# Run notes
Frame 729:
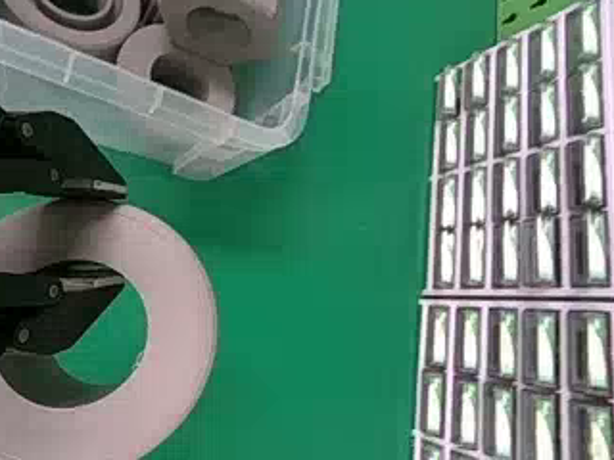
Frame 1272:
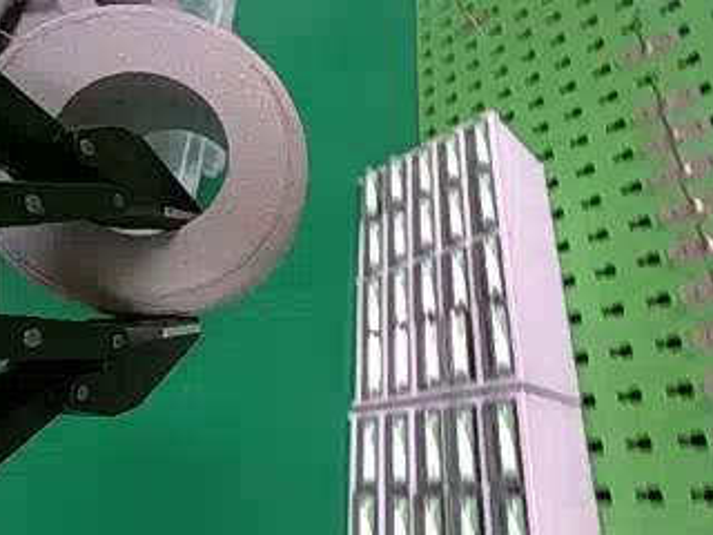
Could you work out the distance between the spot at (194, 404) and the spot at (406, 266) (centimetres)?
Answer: Roughly 28.3 centimeters.
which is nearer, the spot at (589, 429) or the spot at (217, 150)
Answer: Going with the spot at (217, 150).
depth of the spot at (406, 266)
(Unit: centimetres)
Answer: About 59.0 centimeters.
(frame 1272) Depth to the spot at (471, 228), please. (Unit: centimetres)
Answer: Depth: 54.0 centimeters.
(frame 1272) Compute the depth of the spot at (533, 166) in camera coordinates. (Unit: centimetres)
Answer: It's roughly 63.9 centimeters from the lens.
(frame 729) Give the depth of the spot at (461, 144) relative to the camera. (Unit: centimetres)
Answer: Approximately 56.1 centimeters.
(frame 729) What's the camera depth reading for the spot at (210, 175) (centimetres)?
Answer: I'd say 38.1 centimeters.
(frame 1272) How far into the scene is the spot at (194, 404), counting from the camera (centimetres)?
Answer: 44.3 centimeters from the camera.
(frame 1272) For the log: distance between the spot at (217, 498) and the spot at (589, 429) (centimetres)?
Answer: My estimate is 39.5 centimeters.
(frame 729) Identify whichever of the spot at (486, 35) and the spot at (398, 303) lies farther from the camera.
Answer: The more distant is the spot at (486, 35).
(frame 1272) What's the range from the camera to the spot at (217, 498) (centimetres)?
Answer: 43.0 centimeters.
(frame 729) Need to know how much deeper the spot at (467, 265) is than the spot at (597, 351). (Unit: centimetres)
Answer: Something like 13.9 centimeters.
